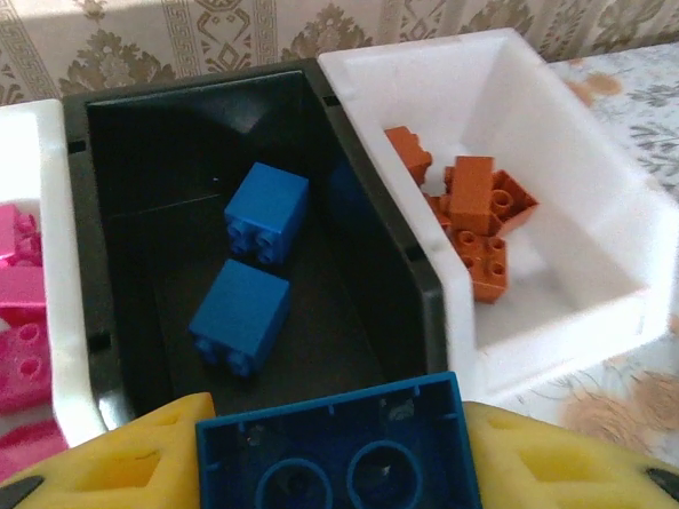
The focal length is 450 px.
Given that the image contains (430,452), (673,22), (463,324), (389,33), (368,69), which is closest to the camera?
(430,452)

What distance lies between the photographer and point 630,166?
0.673 ft

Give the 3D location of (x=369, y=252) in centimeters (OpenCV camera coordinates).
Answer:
(1.3, -0.1, 19.5)

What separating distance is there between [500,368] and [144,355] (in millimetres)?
143

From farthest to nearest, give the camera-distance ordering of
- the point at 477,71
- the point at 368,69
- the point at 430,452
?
the point at 477,71 > the point at 368,69 > the point at 430,452

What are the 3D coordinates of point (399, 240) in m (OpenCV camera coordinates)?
(0.023, -0.005, 0.171)

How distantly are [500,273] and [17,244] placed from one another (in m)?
0.24

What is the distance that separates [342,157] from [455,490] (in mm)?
149

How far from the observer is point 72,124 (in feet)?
0.61

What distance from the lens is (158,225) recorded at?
0.827 ft

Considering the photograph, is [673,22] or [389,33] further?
[673,22]

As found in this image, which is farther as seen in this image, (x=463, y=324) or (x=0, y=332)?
(x=0, y=332)

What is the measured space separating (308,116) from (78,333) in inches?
5.70

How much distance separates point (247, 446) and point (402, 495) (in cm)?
2.8

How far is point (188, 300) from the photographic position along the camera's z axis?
229mm

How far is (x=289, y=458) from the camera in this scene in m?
0.07

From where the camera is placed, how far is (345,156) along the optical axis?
0.20m

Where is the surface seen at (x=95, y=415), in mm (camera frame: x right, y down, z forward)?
(-73, 48, 131)

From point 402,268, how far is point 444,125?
0.15m

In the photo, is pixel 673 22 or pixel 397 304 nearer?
pixel 397 304

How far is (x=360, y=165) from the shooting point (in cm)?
19.1

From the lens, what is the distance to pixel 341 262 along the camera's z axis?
235 mm

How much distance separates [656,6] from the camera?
1.304 feet
